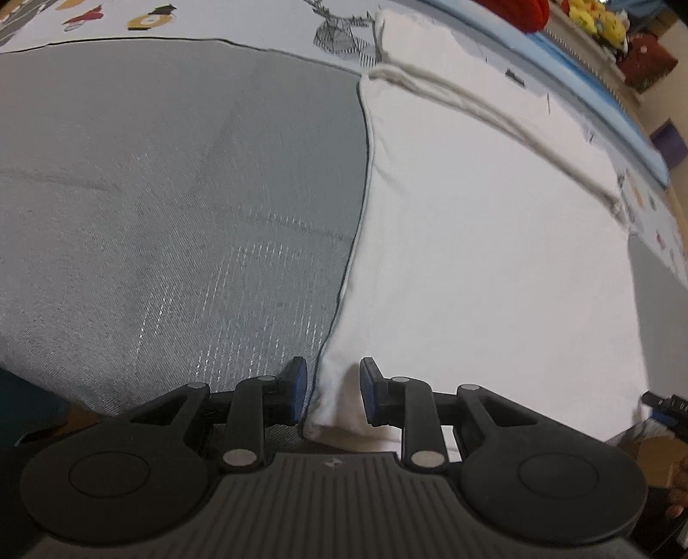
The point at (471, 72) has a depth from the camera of 360 millimetres.
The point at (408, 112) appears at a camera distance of 270 millimetres.
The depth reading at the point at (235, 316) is 175 millimetres.
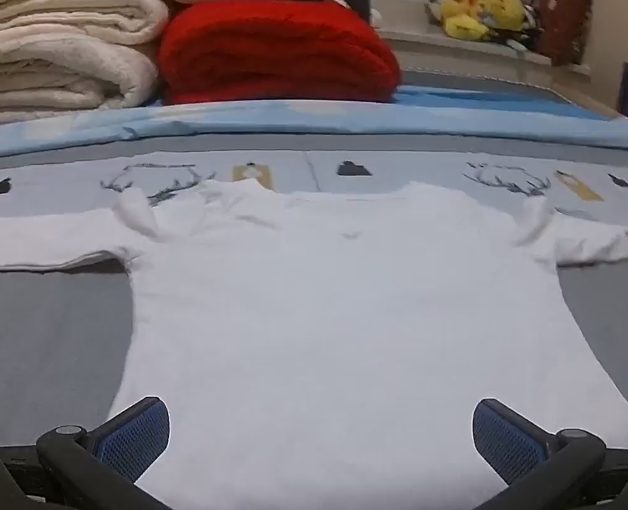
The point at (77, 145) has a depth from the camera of 850 millimetres.
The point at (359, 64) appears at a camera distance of 1049 millimetres.
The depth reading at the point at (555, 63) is 1586 millimetres.
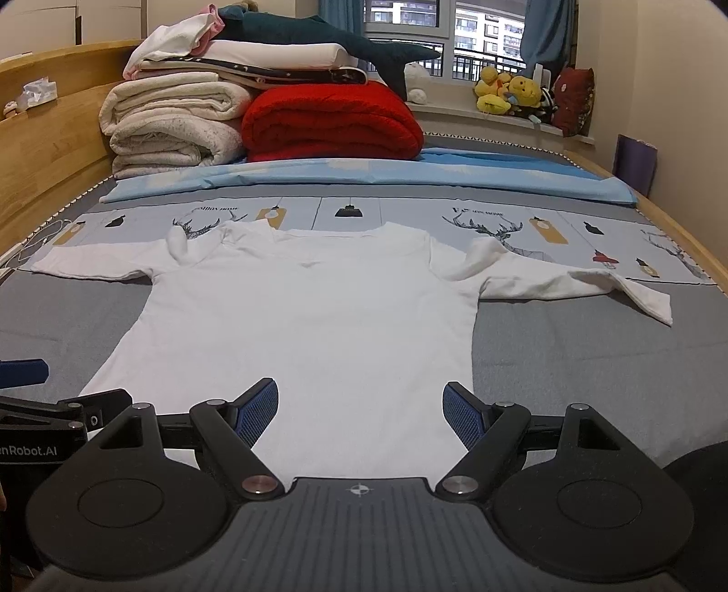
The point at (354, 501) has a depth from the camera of 53 millimetres.
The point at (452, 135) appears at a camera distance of 1394 millimetres.
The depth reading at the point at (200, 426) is 77 millimetres.
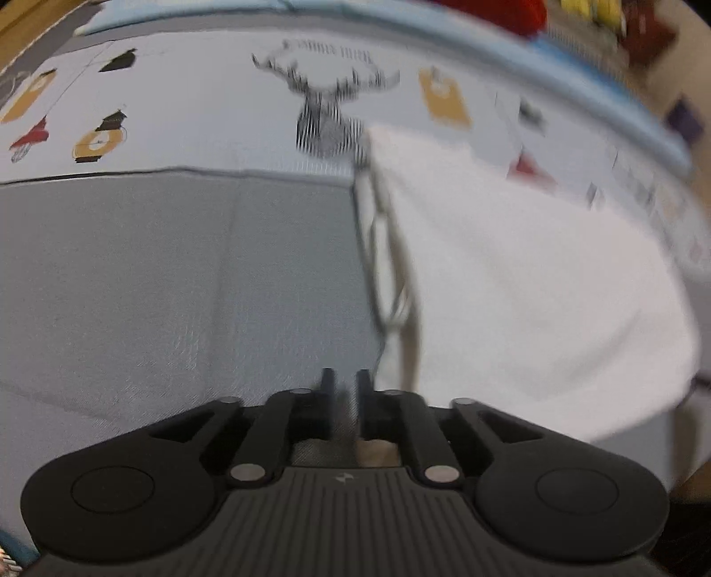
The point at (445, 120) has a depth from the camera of 338 millimetres.
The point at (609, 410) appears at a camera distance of 233 millimetres.
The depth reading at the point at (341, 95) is 317 millimetres.
